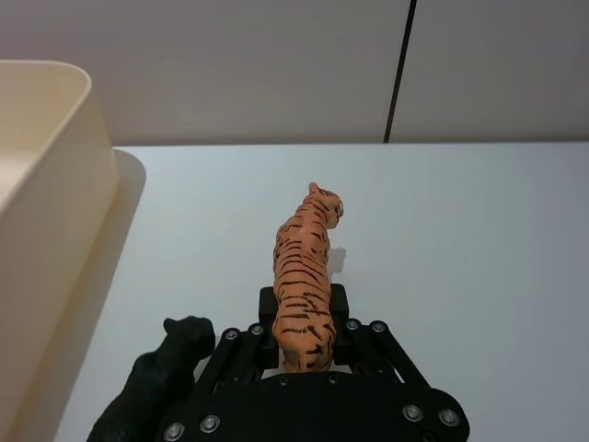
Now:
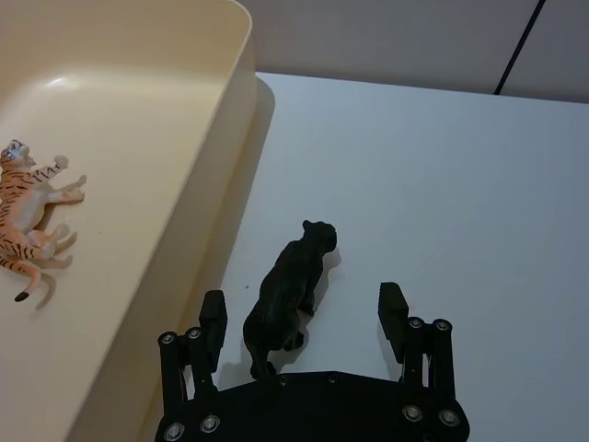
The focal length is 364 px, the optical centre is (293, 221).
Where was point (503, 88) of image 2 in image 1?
[391, 136]
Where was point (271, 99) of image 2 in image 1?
[141, 174]
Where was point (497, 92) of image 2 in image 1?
[386, 141]
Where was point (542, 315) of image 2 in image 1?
[493, 382]
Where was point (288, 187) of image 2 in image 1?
[161, 273]
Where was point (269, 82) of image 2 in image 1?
[138, 156]
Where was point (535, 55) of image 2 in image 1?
[410, 101]
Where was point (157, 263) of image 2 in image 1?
out of view
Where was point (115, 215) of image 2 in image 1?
out of view
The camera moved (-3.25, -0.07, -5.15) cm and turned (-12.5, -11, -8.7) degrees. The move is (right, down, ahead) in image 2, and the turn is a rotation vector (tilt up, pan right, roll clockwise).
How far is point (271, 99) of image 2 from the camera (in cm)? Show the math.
Match in image 1: (141, 174)
Lens distortion: small
Corrected for the turn = (141, 174) rotated by (12.5, 11, 8.7) degrees = (226, 77)
Disparity in x = 226 - 271 = -45 px
Pixels from centre = 226 - 293 = -67 px
Depth = (focal length · move right - pixels from centre · move ahead) / disparity = (364 · (-3.25) - (-67) · (-5.15)) / (-45) = (-1183 - 345.05) / (-45) = -1528.05 / (-45) = 34.0 cm
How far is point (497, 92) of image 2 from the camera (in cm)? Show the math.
Match in image 1: (386, 141)
Lens distortion: small
Corrected for the turn = (386, 141) rotated by (12.5, 11, 8.7) degrees = (496, 66)
Disparity in y = 66 - 92 = -26 px
Pixels from centre = 66 - 221 = -155 px
Depth = (focal length · move down - pixels from centre · move ahead) / disparity = (364 · (-0.07) - (-155) · (-5.15)) / (-26) = (-25.48 - 798.25) / (-26) = -823.73 / (-26) = 31.7 cm
